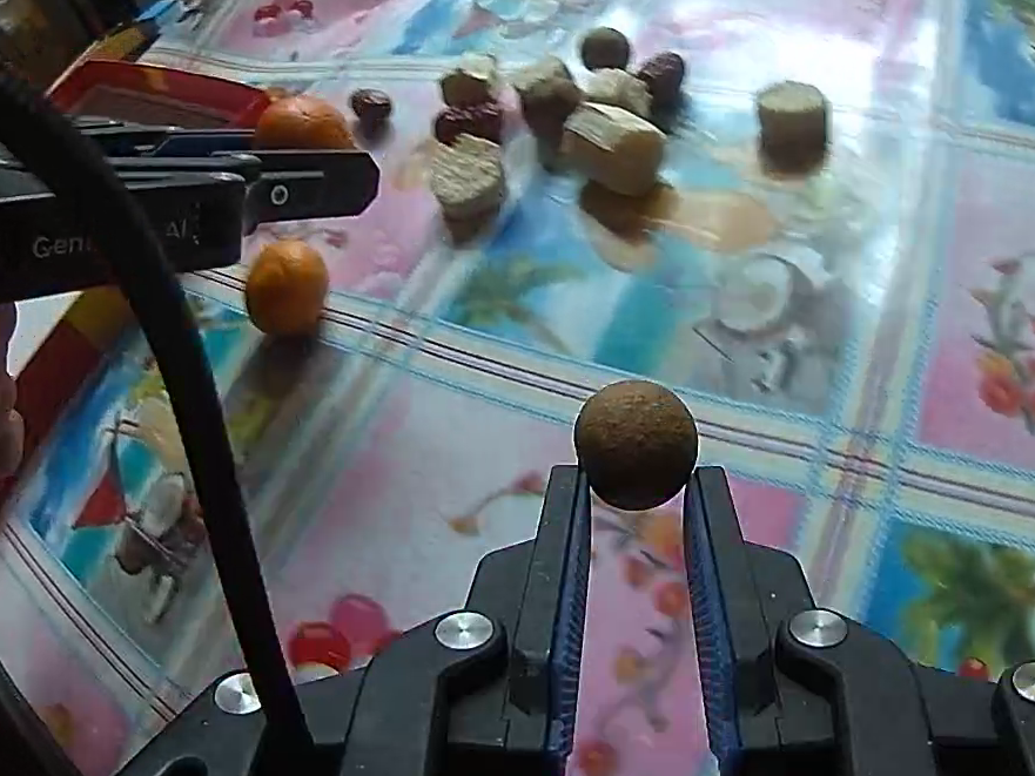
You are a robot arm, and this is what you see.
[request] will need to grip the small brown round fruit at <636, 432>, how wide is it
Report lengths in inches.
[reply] Approximately 0.8 inches.
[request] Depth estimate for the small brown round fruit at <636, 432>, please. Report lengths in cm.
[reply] Approximately 12.0 centimeters.
